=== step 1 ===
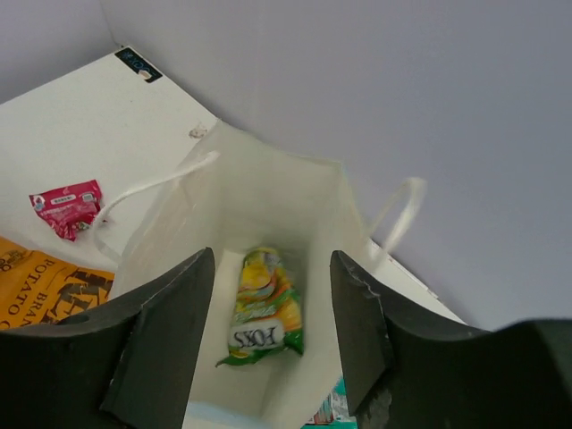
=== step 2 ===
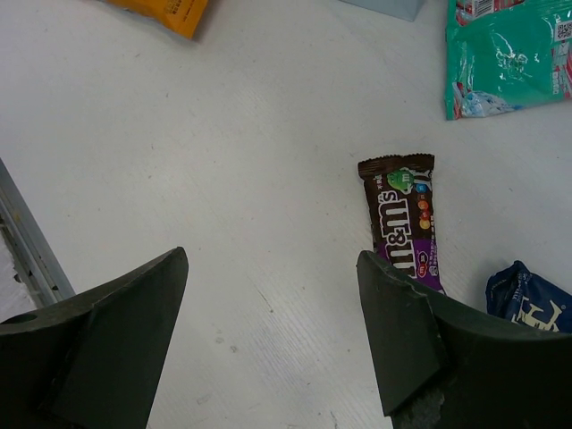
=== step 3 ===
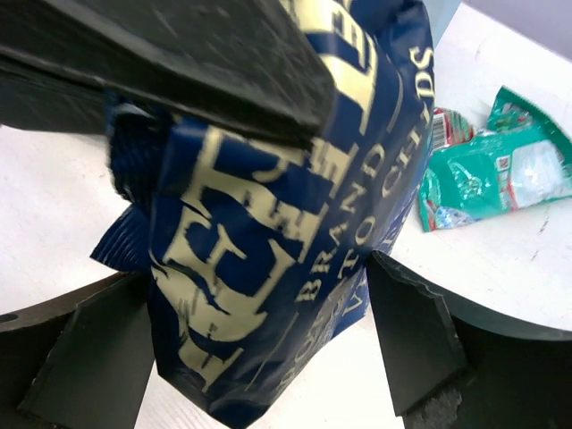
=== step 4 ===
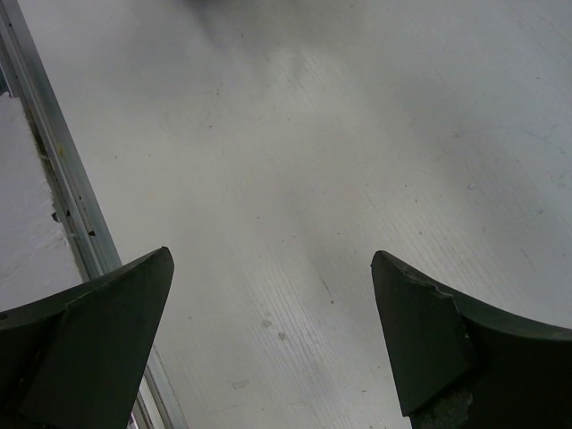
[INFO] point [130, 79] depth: 13.6 in
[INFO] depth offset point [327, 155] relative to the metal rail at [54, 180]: -2.9 in
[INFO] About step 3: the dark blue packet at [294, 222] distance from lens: 2.8 in
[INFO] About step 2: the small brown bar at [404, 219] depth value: 10.9 in
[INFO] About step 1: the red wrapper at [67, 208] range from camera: 18.8 in
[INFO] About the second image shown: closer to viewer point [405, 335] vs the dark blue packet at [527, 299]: Point [405, 335]
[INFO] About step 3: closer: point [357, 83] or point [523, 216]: Point [357, 83]
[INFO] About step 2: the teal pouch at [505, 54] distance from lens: 10.7 in
